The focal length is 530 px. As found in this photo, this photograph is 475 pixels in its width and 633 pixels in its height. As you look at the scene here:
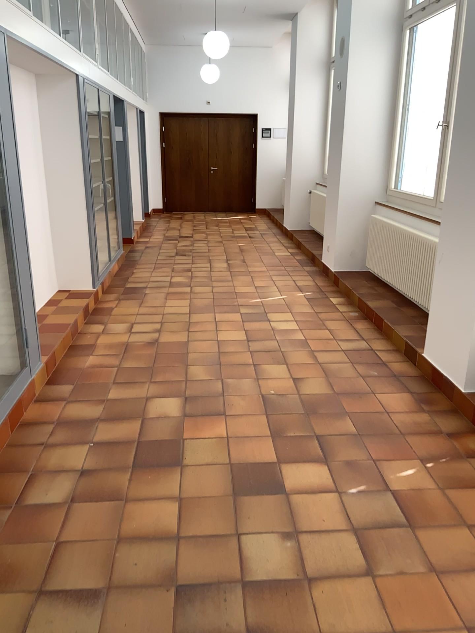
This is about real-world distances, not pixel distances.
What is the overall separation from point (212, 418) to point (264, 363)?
0.88m

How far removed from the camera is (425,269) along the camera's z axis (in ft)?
14.3

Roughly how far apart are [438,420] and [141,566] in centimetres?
197

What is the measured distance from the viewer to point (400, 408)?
3.30 meters

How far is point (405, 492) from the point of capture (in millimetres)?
2506

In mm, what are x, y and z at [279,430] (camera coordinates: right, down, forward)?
(246, 689, 3020)

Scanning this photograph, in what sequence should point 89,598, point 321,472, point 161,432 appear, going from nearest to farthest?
point 89,598 < point 321,472 < point 161,432

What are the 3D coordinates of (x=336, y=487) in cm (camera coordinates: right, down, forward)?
(48, 85, 253)

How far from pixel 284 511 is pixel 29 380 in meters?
1.81

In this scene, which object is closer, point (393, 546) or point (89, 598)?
point (89, 598)

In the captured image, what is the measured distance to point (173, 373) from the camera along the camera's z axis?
3.73 m

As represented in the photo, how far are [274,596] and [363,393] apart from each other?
5.84 ft

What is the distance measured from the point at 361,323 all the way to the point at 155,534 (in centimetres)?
304

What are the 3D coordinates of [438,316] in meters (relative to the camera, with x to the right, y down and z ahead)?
(1.39, 0.05, 3.65)

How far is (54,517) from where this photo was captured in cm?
231

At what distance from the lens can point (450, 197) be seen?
3.38m

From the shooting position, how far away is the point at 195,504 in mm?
2396

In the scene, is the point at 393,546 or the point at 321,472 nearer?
the point at 393,546

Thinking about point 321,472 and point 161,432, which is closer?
point 321,472

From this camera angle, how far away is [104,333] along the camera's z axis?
4.41 meters

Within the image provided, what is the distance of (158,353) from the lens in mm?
4059

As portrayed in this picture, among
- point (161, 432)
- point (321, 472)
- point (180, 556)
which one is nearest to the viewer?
point (180, 556)

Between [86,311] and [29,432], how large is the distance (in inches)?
80.2
